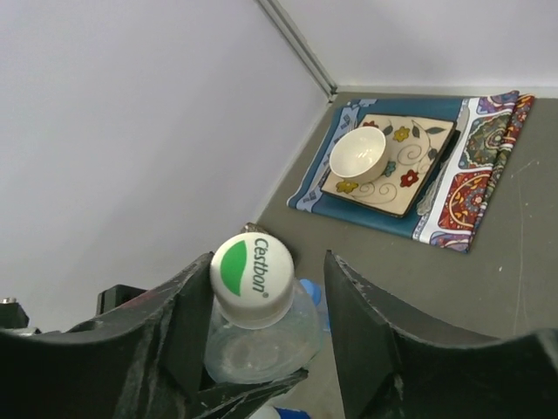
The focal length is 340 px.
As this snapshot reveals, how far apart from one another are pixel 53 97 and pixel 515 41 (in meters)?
0.78

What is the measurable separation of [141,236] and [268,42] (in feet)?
1.77

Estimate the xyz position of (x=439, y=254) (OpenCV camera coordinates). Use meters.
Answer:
(0.257, 0.067, 0.542)

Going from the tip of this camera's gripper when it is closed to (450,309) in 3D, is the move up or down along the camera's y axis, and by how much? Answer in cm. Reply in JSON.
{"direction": "down", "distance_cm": 12.2}

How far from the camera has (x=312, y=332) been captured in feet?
0.64

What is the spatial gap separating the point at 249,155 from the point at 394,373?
0.83m

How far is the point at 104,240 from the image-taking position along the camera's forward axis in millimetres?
708

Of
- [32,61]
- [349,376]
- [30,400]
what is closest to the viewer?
[30,400]

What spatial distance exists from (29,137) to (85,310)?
1.199 feet

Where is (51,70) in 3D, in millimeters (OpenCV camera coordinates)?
(-389, -243, 579)

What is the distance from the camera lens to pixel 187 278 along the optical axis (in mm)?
108

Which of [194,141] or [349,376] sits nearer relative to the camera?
[349,376]

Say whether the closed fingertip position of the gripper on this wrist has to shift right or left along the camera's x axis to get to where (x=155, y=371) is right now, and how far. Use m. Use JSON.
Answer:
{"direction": "left", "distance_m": 0.023}

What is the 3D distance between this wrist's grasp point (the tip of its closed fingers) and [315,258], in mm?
551

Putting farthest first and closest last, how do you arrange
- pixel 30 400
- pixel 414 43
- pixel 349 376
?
pixel 414 43, pixel 349 376, pixel 30 400

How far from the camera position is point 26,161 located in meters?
0.59

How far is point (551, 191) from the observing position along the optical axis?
48.8 centimetres

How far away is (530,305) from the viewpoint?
0.44 meters

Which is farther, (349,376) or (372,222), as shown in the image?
(372,222)

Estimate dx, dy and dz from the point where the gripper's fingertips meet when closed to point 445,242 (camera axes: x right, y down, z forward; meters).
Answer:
(0.268, 0.027, 0.388)

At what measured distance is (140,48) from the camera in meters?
0.65

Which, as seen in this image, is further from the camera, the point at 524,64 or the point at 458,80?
the point at 458,80

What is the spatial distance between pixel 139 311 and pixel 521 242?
0.55 metres

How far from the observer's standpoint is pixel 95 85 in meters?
0.62

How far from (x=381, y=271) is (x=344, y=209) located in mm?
152

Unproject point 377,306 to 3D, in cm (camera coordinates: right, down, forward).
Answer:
(2.6, 2.4, 8.8)

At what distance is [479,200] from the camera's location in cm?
53.0
